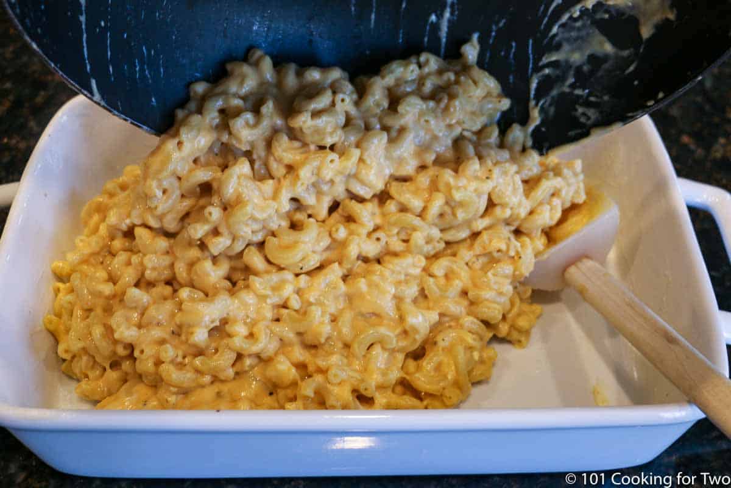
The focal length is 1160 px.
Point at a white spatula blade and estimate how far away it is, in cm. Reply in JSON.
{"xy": [575, 250], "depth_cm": 55.7}
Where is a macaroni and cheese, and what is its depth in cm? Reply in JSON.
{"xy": [314, 246], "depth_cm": 51.3}
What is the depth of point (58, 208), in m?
0.562
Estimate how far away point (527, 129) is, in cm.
54.9
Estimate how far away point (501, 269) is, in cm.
54.0
